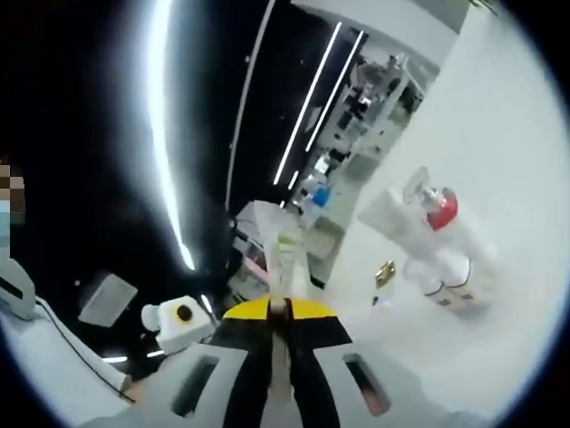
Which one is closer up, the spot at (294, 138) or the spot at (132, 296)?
The spot at (132, 296)
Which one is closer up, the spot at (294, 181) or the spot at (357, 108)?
The spot at (357, 108)
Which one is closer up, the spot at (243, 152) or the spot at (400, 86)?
The spot at (400, 86)
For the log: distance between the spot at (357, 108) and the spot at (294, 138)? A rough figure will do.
1.9 m
